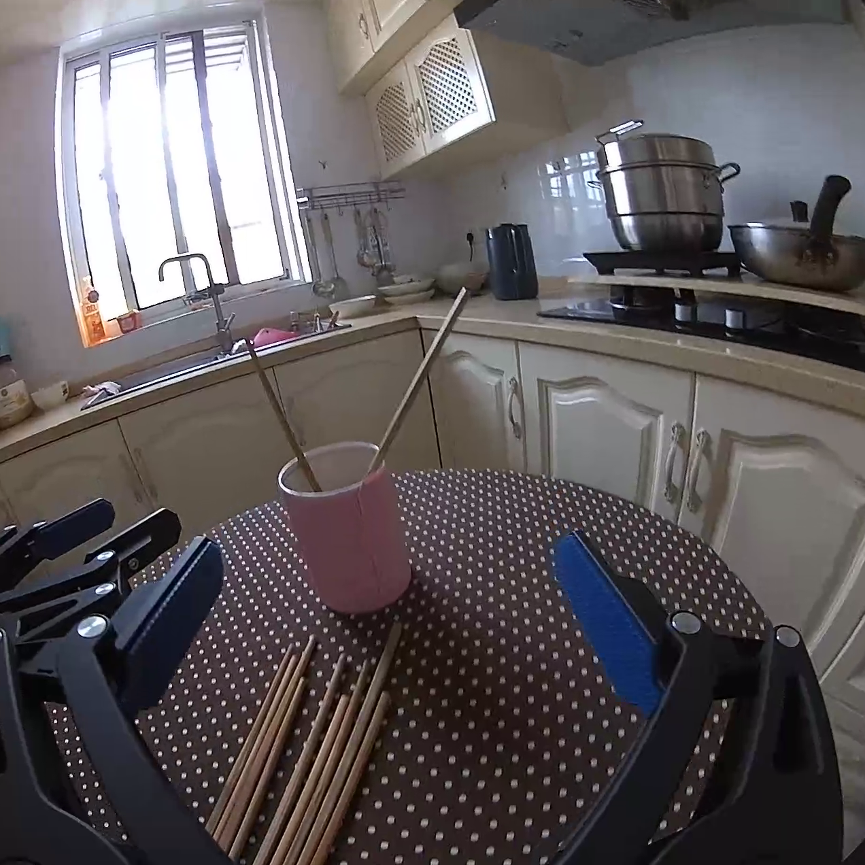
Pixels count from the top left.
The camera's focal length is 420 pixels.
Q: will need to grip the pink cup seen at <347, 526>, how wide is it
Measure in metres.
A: Probably around 0.080 metres.
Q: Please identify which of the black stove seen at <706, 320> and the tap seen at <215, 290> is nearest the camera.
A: The black stove, it seems.
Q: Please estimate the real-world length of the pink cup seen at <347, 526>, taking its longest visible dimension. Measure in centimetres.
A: Probably 13.9 centimetres.
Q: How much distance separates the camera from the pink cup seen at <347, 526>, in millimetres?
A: 278 millimetres from the camera.
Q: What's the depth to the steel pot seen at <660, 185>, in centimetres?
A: 59.6 centimetres or so.
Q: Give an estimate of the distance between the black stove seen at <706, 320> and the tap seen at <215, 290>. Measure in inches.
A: They're about 56.2 inches apart.
